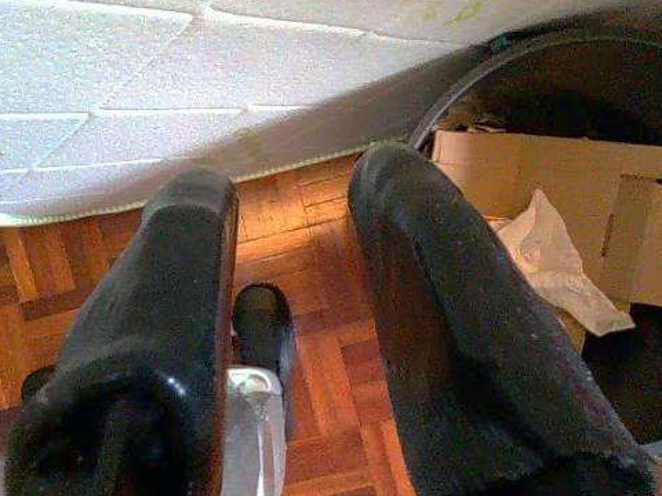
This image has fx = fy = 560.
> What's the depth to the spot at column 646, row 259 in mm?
Around 472 millimetres.
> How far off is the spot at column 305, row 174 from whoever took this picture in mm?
Around 690 millimetres.
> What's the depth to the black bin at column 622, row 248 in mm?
Around 478 millimetres.
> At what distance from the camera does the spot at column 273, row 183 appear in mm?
Around 689 millimetres.
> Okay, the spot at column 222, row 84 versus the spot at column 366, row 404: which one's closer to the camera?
The spot at column 222, row 84.
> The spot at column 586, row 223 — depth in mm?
Around 483 millimetres.
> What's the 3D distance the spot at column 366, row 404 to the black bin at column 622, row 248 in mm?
Around 357 millimetres.
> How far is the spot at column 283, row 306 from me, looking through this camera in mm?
Around 688 millimetres.
